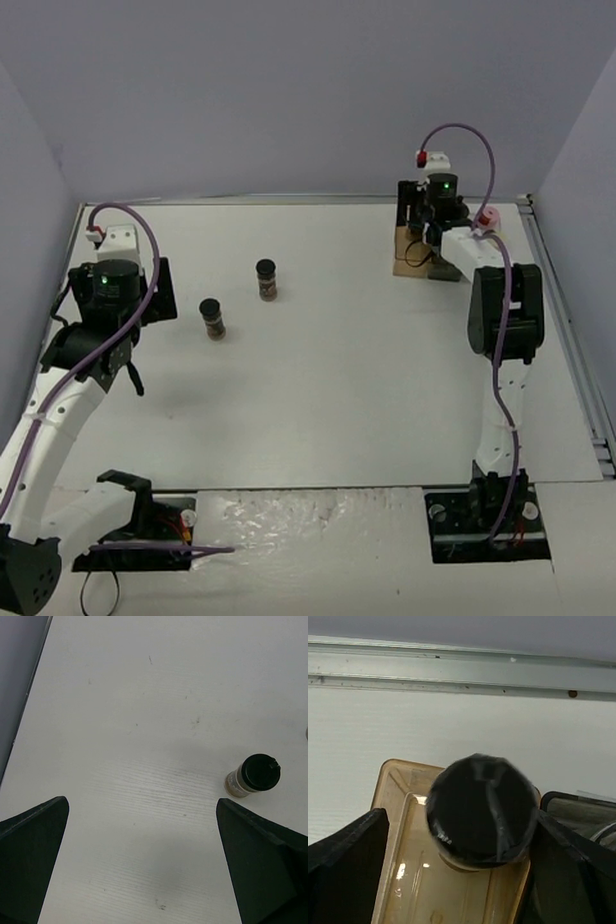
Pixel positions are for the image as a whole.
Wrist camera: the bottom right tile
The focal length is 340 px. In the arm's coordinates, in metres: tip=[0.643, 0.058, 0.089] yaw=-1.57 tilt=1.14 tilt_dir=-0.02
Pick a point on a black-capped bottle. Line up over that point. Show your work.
Black-capped bottle: pixel (482, 810)
Spot straight below the gripper: (455, 815)
Error right in the image ≈ 0.009 m
Error up in the image ≈ -0.002 m
Image right, in the arm's axes = (cos(yaw), sin(yaw)) = (cos(-1.57), sin(-1.57)) = (0.001, -1.000)
Image up, in the arm's axes = (-sin(yaw), cos(yaw)) = (1.000, 0.001)
Move = error right × image right + error up × image up = 0.009 × (0.001, -1.000) + (-0.002) × (1.000, 0.001) = (-0.002, -0.009) m
New position = tip + move = (0.643, 0.058) + (-0.002, -0.009) = (0.641, 0.049) m
Distance to move = √((-0.002)² + (-0.009)²) = 0.009 m
Lined up already (within 0.02 m)? 0.009 < 0.02, so yes
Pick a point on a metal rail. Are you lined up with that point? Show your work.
Metal rail: pixel (459, 657)
Spot straight below the gripper: (455, 815)
Error right in the image ≈ 0.004 m
Error up in the image ≈ 0.138 m
Image right, in the arm's axes = (cos(yaw), sin(yaw)) = (cos(-1.57), sin(-1.57)) = (0.001, -1.000)
Image up, in the arm's axes = (-sin(yaw), cos(yaw)) = (1.000, 0.001)
Move = error right × image right + error up × image up = 0.004 × (0.001, -1.000) + 0.138 × (1.000, 0.001) = (0.138, -0.004) m
New position = tip + move = (0.643, 0.058) + (0.138, -0.004) = (0.781, 0.054) m
Distance to move = √(0.138² + (-0.004)²) = 0.138 m
Lined up (within 0.02 m)? 0.138 ≥ 0.02, so no
